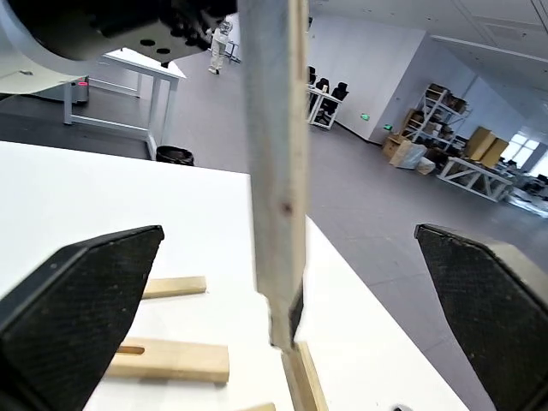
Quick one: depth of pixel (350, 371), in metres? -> 0.380 m
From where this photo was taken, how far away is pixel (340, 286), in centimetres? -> 52.5 cm
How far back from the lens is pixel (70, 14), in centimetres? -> 13.1 cm
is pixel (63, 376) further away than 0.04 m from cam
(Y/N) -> Y
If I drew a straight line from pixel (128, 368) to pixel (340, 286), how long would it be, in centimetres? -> 37.6 cm
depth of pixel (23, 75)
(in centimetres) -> 14.6 cm
